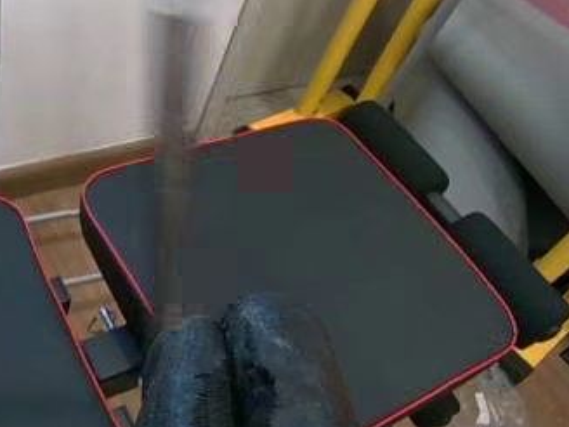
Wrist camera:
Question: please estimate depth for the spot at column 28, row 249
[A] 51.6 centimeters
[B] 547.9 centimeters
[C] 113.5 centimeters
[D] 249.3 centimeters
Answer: [A]

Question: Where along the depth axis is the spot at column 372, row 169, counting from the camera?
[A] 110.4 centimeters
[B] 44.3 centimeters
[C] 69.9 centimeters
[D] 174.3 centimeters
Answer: [C]

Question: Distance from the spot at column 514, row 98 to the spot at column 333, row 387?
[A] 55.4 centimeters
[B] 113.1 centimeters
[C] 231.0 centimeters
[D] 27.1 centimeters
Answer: [B]

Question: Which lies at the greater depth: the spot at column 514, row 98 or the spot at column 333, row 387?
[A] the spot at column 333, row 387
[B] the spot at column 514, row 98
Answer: [B]

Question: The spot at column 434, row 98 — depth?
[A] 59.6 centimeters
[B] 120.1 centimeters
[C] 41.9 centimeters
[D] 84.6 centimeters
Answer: [B]

